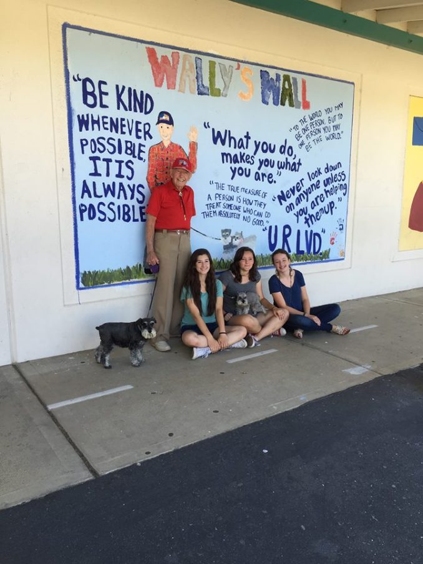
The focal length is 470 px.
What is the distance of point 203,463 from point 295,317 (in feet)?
8.71

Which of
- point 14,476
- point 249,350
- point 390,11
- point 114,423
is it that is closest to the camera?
point 14,476

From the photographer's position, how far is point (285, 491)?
2625mm

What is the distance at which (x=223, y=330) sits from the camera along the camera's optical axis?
15.5ft

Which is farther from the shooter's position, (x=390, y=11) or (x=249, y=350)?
(x=390, y=11)

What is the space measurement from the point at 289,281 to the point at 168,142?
6.70 feet

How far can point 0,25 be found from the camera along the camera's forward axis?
3914 millimetres

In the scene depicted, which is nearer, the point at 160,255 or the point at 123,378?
the point at 123,378

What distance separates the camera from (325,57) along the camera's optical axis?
607 centimetres

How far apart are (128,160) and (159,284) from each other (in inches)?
51.5

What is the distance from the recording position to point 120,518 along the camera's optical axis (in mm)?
2385

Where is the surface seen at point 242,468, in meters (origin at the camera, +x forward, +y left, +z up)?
(2.82, -0.19, -1.12)

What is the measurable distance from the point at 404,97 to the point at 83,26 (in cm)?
496

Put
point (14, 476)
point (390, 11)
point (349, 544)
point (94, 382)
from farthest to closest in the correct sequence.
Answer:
point (390, 11) > point (94, 382) > point (14, 476) > point (349, 544)

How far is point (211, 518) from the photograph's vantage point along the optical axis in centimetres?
240

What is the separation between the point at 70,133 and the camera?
436 cm

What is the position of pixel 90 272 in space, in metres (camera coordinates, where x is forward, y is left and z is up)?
(4.66, 1.20, 0.09)

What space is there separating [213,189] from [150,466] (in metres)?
3.38

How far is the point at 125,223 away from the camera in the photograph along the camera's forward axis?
190 inches

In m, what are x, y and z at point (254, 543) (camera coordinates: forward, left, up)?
(2.24, -0.20, -1.25)

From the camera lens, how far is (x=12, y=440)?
3.06 meters

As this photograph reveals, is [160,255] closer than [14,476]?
No

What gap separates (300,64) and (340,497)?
510 centimetres
